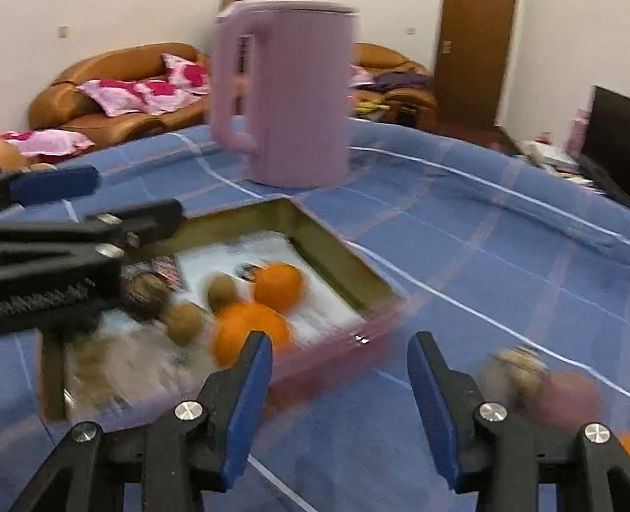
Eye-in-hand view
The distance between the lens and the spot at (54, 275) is 0.081 m.
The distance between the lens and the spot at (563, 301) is 0.263 m.
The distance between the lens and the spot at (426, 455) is 0.163 m.
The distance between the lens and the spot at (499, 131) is 3.856 m.
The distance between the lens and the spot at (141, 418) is 0.133 m.
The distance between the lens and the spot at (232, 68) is 0.318 m.
